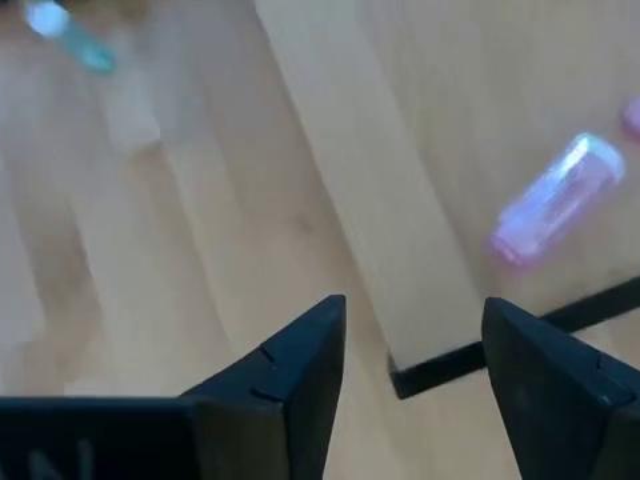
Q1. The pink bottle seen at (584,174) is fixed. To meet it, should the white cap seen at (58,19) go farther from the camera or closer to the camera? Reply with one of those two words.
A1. closer

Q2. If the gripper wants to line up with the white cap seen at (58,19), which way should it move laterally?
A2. left

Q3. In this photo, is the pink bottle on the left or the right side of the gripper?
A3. right

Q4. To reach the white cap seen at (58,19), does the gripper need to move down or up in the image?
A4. up

